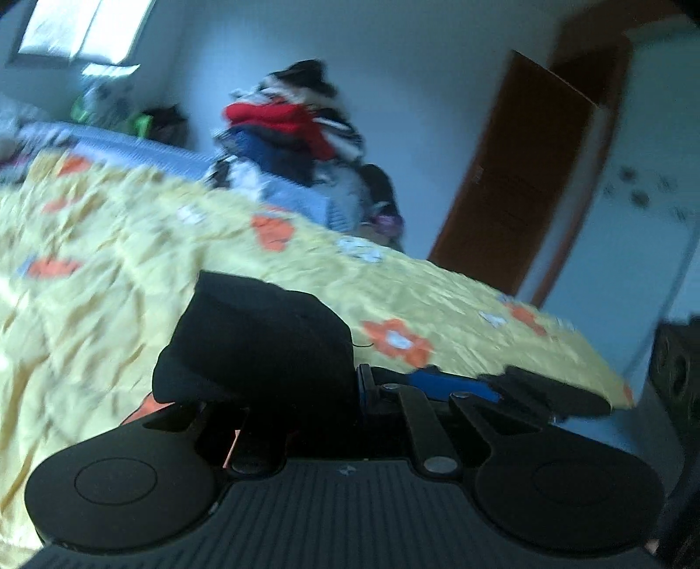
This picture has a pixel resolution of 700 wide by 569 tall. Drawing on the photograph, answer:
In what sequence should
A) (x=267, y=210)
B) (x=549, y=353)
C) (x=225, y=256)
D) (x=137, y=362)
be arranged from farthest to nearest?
(x=267, y=210)
(x=549, y=353)
(x=225, y=256)
(x=137, y=362)

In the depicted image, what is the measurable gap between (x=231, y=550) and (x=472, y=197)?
2.629m

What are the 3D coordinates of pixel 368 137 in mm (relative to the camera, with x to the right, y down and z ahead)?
(159, -1168, 2258)

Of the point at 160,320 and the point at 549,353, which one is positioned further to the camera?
the point at 549,353

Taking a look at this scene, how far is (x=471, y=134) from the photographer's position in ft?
7.158

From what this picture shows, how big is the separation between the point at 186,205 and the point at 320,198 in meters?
0.526

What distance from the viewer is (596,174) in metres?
1.224

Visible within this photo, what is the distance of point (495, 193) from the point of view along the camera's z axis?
2303 mm

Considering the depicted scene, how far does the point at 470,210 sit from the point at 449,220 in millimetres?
189

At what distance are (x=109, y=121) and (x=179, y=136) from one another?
0.800 m

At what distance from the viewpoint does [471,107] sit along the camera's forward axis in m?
2.091

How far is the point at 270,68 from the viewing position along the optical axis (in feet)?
6.821

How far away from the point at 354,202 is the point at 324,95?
79.0 centimetres

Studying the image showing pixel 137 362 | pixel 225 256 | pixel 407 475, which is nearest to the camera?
pixel 407 475

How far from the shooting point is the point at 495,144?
2.152 meters

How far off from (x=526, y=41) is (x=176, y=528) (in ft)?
10.258

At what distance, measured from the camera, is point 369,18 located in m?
1.865

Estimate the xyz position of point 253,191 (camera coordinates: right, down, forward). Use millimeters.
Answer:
(-254, -274, 832)

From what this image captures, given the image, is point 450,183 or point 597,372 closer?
point 597,372

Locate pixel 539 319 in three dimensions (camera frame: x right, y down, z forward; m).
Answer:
(0.483, 0.066, 0.714)

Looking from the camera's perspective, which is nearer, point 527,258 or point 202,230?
point 202,230

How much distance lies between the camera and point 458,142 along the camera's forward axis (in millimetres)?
2215

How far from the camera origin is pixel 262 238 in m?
0.546
